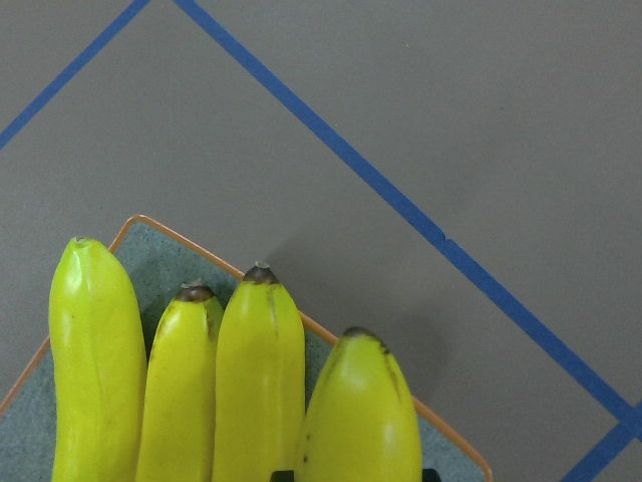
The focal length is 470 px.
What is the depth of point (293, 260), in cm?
28.5
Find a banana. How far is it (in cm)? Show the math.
Position in the image: (94, 316)
Edge pixels: (53, 361), (145, 358)
Span in the image = √((145 - 53)² + (361 - 358)²) = 92 px
Actual span ≈ 4.0 cm
Depth = focal length · actual span / span in the image = 470 · 4.0 / 92 = 20.4 cm
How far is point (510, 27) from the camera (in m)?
0.285
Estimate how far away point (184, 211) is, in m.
0.304
